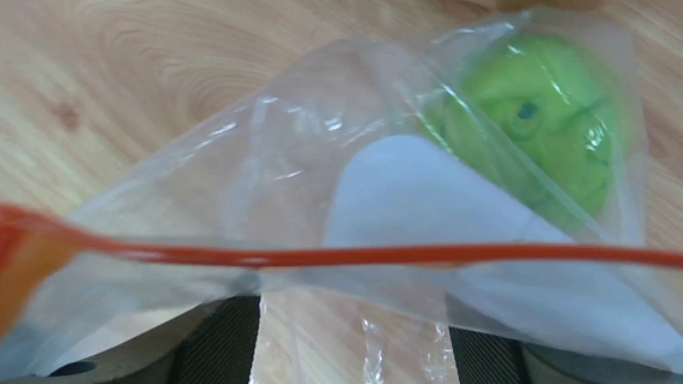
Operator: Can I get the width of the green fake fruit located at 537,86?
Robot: 6.7 centimetres
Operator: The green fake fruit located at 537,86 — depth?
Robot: 17.5 centimetres
